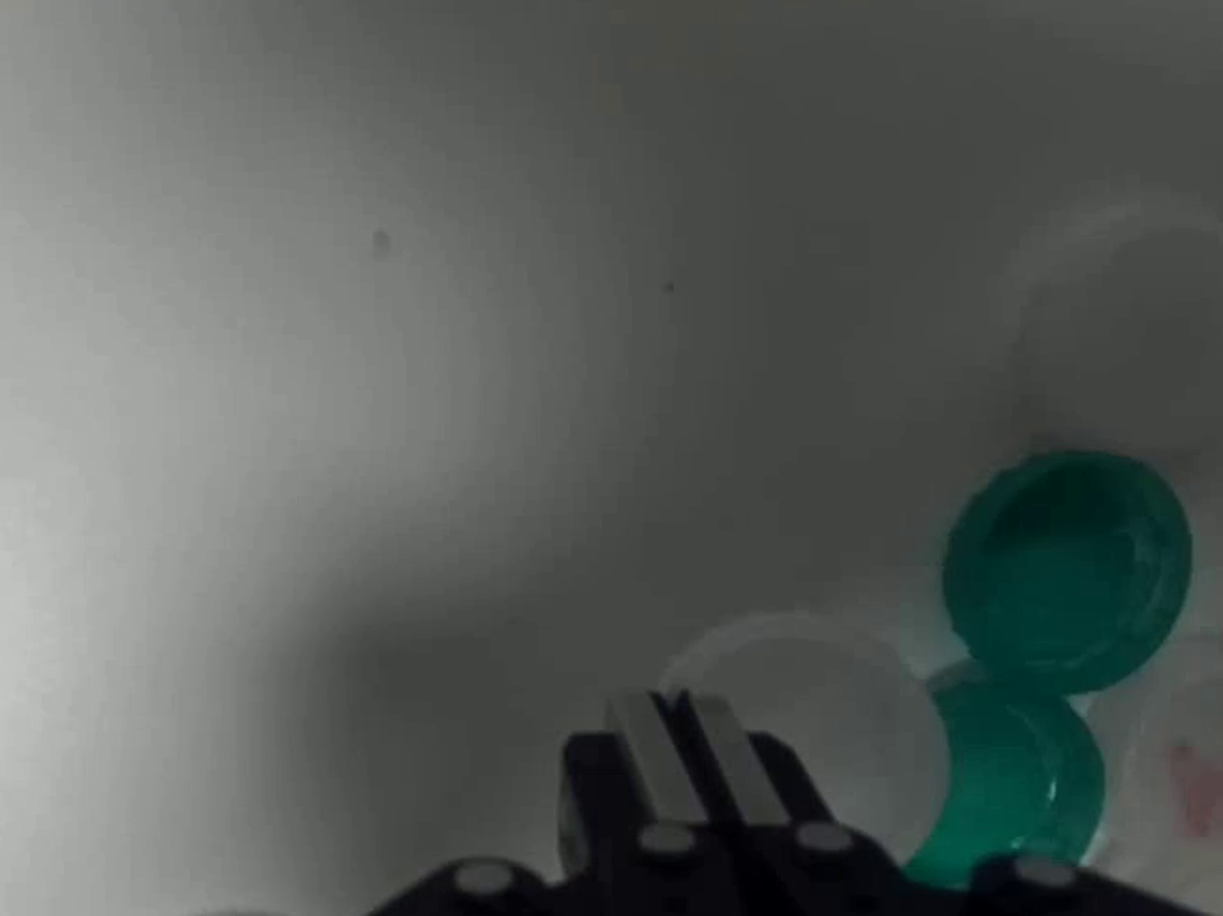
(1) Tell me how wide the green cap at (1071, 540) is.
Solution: About 4.2 cm.
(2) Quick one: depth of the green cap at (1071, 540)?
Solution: The camera is 22.1 cm from the green cap at (1071, 540).
